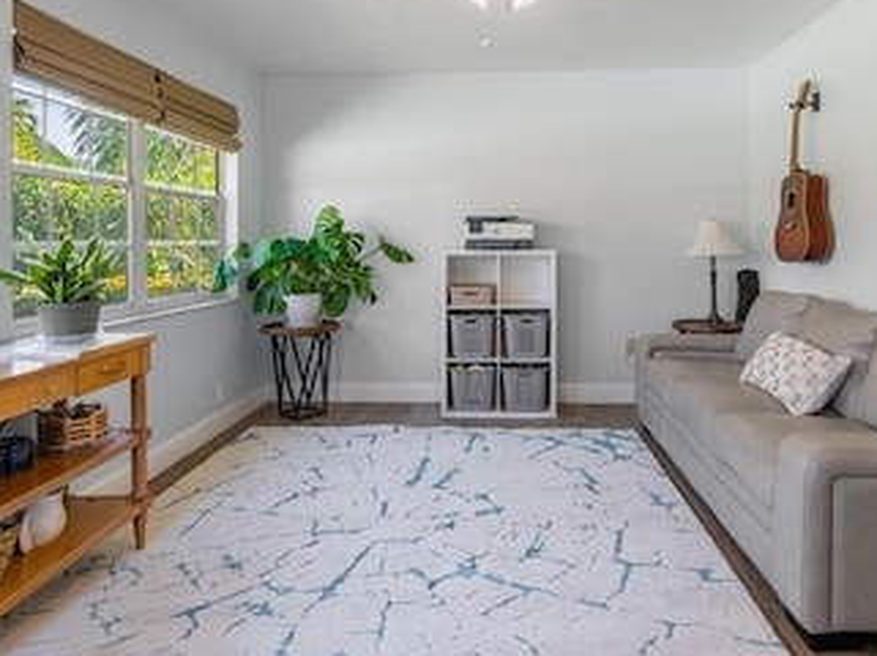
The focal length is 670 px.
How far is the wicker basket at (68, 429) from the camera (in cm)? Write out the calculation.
Edge pixels: (36, 426), (110, 426)
True size ≈ 27.3 cm
Size in pixels = 110 - 36 = 74 px
Distance from the camera = focal length · true size / size in pixels = 670 · 27.3 / 74 = 247.2 cm
